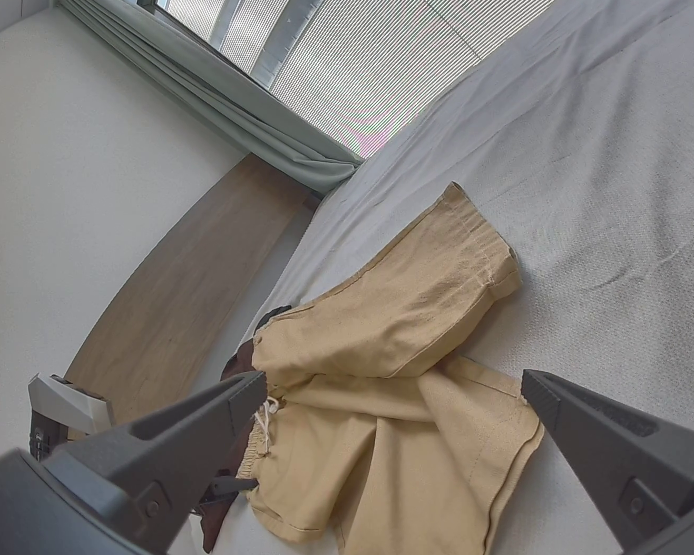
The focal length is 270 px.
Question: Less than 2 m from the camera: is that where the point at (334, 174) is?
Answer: yes

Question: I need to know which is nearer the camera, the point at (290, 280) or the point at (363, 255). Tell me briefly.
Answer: The point at (363, 255) sits closer.

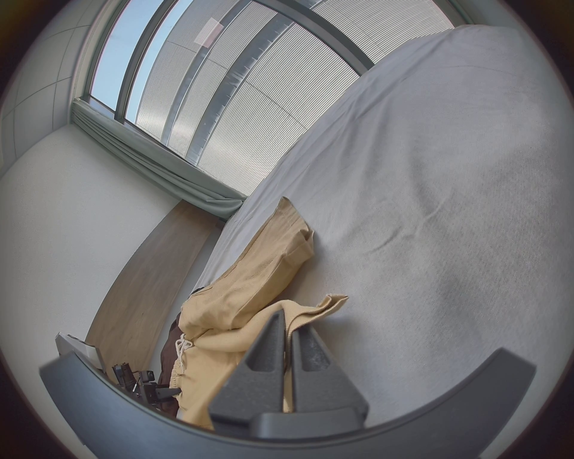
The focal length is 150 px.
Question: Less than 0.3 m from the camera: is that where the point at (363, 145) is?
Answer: yes

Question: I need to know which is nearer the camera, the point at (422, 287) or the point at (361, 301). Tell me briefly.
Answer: The point at (422, 287) sits closer.

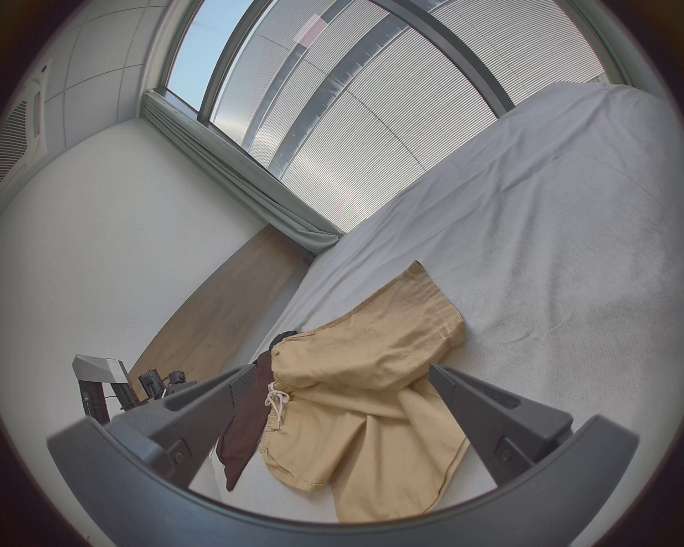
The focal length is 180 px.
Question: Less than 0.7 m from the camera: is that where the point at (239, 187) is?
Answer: no

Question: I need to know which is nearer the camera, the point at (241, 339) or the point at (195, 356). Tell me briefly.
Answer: The point at (195, 356) sits closer.

